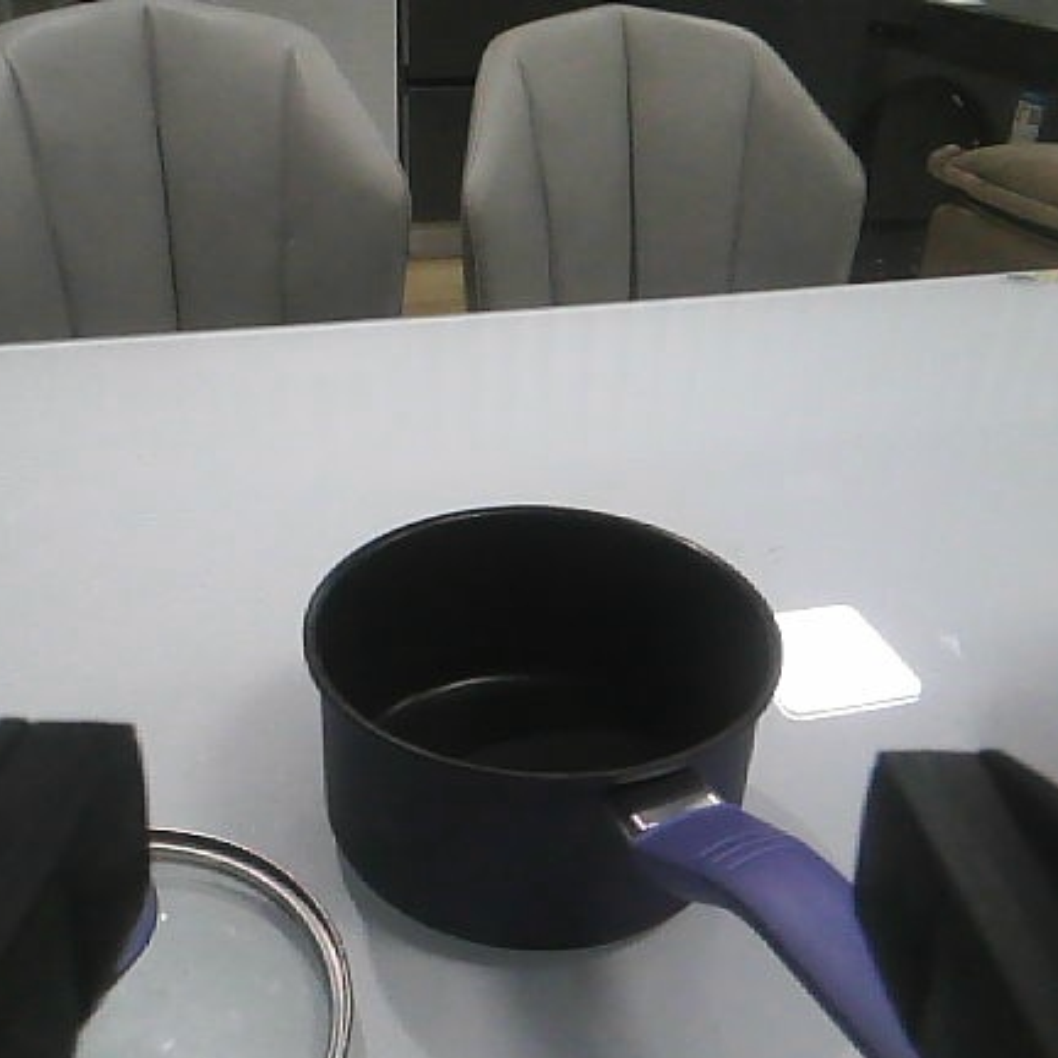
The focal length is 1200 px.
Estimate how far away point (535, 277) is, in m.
1.265
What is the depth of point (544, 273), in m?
1.281
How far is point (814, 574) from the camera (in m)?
0.629
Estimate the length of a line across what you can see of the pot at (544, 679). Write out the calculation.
Real size ≈ 14.7 cm
Opposite edges: (586, 947), (731, 570)
Size in the image = √((731 − 586)² + (947 − 570)²) = 404 px
